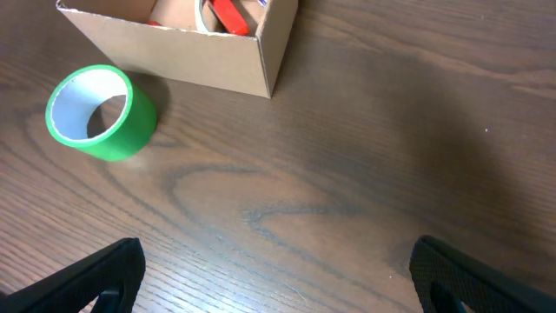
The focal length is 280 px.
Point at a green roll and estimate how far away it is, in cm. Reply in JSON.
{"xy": [99, 83], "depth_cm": 30.3}
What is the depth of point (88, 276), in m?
0.072
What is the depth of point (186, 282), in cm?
26.3
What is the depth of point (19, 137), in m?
0.324
